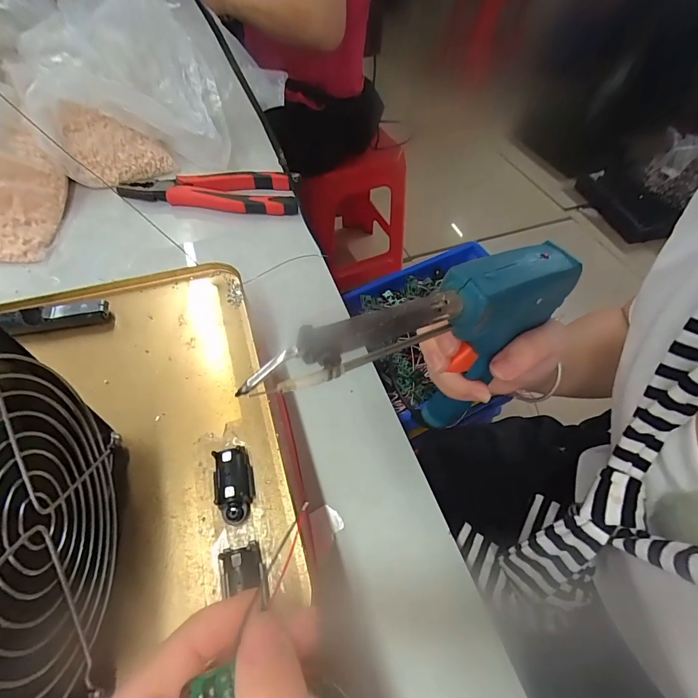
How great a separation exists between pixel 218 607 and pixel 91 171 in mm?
493

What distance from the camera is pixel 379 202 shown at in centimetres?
118.9

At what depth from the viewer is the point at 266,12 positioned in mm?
692

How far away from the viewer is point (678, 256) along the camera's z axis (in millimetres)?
247

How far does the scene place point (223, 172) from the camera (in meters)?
0.43

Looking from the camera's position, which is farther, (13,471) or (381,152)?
(381,152)

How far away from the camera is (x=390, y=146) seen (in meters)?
1.07

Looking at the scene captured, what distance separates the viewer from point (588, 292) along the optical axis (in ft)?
5.50

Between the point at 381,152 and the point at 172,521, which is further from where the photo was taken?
the point at 381,152

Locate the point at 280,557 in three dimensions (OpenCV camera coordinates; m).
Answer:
(-0.032, 0.097, 0.177)

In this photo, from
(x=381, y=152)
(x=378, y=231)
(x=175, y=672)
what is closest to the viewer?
(x=175, y=672)

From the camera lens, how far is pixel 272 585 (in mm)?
170

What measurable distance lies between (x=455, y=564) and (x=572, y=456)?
23.6 centimetres

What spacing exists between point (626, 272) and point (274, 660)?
1.98 m

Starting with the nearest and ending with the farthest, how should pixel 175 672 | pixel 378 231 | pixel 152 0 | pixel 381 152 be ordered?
pixel 175 672 < pixel 152 0 < pixel 381 152 < pixel 378 231

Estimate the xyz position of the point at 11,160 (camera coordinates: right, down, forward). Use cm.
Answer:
(-33.9, -18.9, 38.2)

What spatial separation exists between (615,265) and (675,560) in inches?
72.98

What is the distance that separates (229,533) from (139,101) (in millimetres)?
436

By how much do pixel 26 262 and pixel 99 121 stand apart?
208 mm

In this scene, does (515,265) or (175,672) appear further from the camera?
(515,265)

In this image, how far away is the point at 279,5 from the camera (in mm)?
677

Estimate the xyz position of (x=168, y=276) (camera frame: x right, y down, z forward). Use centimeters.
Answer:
(-13.1, -5.2, 27.6)

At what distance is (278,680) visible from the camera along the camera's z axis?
0.361ft
